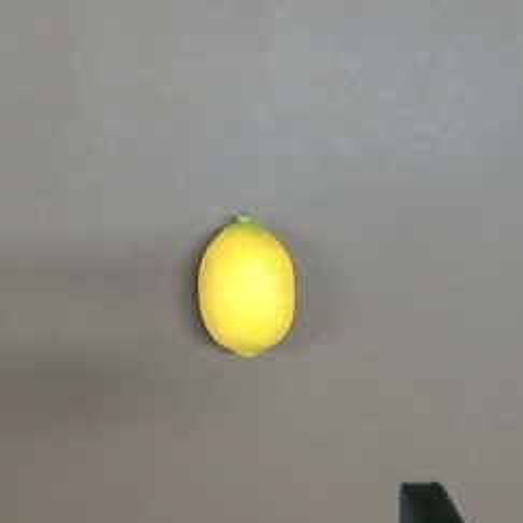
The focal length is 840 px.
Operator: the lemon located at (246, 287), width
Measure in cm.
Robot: 6.5
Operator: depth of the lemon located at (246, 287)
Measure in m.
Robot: 0.534
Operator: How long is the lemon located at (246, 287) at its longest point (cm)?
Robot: 9.4
